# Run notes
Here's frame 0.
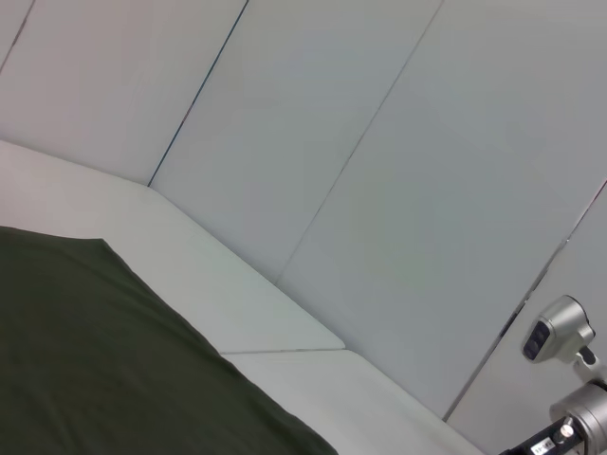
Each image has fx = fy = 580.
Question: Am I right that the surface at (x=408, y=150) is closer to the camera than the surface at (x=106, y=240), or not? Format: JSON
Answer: {"result": false}

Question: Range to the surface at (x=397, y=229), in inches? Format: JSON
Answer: {"result_in": 38.3}

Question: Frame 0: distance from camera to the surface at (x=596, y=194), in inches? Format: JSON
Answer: {"result_in": 32.7}

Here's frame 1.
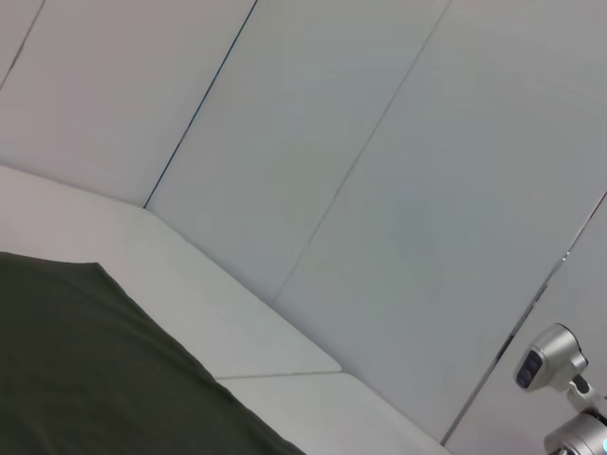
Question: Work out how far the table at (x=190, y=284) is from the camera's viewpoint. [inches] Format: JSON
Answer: {"result_in": 36.4}

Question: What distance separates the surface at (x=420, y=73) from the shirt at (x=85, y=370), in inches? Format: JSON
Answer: {"result_in": 28.8}

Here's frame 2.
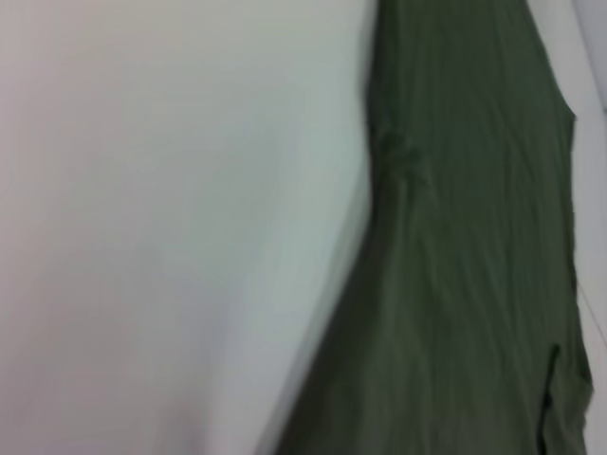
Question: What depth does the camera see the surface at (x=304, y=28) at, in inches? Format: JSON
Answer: {"result_in": 10.7}

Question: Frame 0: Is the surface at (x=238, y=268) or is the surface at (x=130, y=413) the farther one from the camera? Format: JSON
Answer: {"result": "surface at (x=238, y=268)"}

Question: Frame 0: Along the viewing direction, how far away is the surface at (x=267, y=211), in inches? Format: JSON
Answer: {"result_in": 43.4}

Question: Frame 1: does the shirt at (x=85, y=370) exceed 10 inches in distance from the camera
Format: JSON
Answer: {"result": true}

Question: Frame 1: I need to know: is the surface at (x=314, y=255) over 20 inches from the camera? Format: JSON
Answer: {"result": true}

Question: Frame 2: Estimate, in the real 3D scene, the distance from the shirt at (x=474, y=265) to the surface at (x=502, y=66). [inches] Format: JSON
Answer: {"result_in": 9.5}

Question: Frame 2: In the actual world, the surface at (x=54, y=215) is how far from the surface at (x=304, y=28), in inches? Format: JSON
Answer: {"result_in": 6.5}

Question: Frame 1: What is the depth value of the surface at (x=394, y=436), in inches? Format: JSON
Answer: {"result_in": 31.9}

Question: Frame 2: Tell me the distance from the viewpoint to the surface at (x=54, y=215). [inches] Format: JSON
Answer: {"result_in": 6.0}

